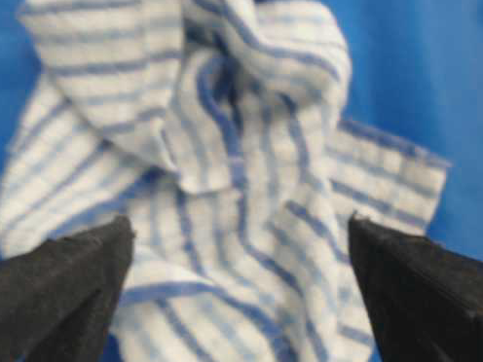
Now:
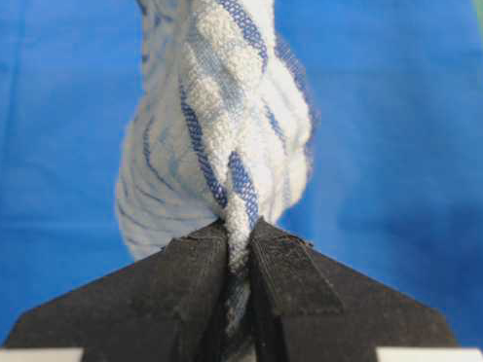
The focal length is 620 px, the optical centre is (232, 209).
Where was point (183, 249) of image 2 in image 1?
on the gripper
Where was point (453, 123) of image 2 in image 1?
out of view
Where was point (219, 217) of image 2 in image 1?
moved
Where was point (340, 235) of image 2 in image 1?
[445, 4]
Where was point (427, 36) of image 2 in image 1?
out of view
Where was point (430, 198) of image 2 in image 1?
out of view
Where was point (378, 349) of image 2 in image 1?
on the gripper
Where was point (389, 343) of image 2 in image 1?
on the gripper
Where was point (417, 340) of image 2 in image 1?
on the gripper
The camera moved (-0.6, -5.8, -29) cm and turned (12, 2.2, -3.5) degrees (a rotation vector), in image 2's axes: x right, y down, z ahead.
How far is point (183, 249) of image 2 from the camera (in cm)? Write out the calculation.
Same point in image 1: it moves with the camera, so can't triangulate
Estimated depth ≈ 13.3 cm
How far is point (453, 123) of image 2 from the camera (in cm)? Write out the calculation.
Same point in image 1: out of view, so can't triangulate
Estimated depth ≈ 69.2 cm
